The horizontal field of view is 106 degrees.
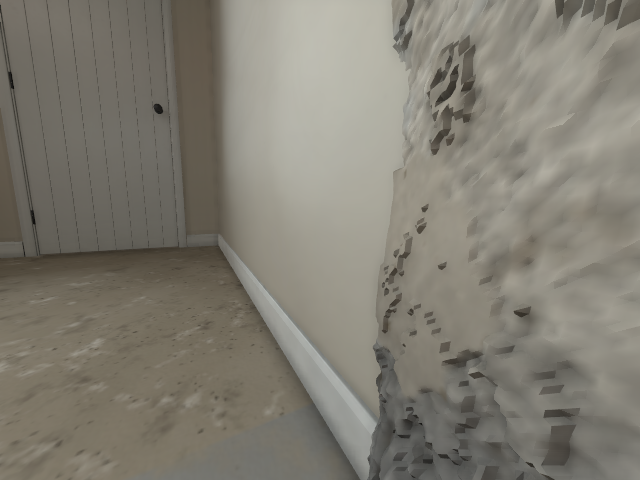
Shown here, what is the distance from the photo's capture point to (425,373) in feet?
0.609

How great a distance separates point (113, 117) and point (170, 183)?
0.522 m

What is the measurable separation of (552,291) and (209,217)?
2165mm

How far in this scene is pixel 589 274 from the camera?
0.096 meters

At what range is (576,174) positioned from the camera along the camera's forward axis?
101 mm

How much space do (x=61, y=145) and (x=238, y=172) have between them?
1395 millimetres

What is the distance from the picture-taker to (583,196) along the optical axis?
98 mm

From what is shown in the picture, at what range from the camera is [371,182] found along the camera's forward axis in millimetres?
294

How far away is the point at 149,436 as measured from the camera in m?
0.380

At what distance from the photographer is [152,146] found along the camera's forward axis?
69.36 inches

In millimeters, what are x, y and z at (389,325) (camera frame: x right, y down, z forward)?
(75, 92, 260)

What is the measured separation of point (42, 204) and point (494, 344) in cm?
236.2

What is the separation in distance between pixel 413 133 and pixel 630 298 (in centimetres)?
18.7

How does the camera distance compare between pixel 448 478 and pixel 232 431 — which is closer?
pixel 448 478

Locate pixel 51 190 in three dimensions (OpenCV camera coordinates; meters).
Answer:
(-1.733, -0.320, 1.552)

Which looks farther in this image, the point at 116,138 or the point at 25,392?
the point at 116,138

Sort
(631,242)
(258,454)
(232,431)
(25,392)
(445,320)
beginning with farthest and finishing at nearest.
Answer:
(25,392) > (232,431) > (258,454) > (445,320) > (631,242)

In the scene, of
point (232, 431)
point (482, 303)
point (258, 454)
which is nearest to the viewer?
point (482, 303)

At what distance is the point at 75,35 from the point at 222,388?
2305mm

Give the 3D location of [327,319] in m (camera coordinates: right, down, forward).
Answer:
(0.013, 0.137, 0.414)

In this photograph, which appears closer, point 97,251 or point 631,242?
point 631,242

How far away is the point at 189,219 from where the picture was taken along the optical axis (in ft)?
6.355

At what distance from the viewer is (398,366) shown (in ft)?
0.751
